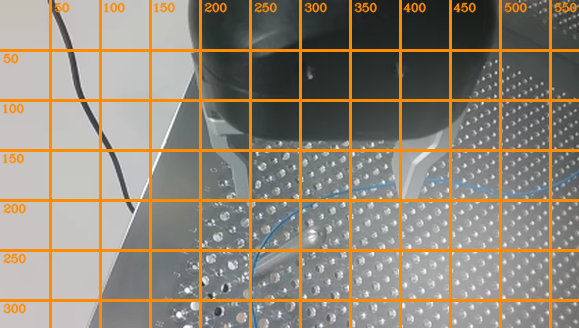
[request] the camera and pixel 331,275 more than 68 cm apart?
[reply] No.
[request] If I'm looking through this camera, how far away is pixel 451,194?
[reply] 47.2 cm.
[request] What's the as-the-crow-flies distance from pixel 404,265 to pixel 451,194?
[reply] 10.6 cm.
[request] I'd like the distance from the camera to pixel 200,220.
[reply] 37.2 cm.
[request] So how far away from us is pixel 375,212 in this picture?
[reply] 43.1 cm.
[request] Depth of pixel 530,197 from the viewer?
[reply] 51.0 cm.
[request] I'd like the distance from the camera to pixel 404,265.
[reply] 42.9 cm.
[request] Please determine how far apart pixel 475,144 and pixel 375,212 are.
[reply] 17.8 cm.
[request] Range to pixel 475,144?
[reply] 51.1 cm.
